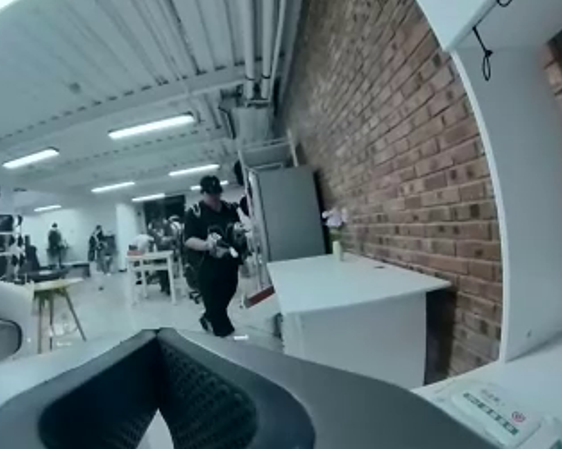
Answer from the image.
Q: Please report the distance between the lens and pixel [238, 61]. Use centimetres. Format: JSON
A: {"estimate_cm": 278.9}
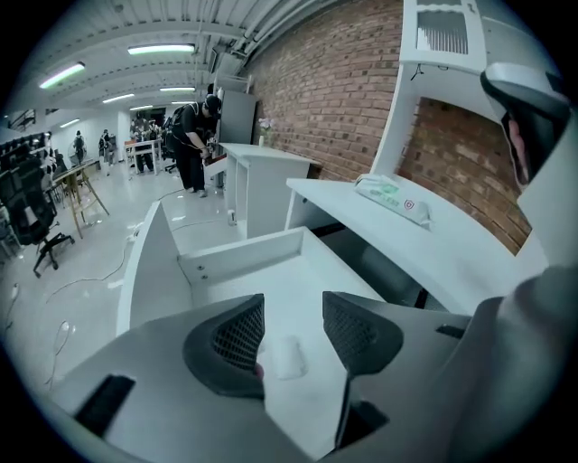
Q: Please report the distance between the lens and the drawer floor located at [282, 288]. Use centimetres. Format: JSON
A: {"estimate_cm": 31.4}
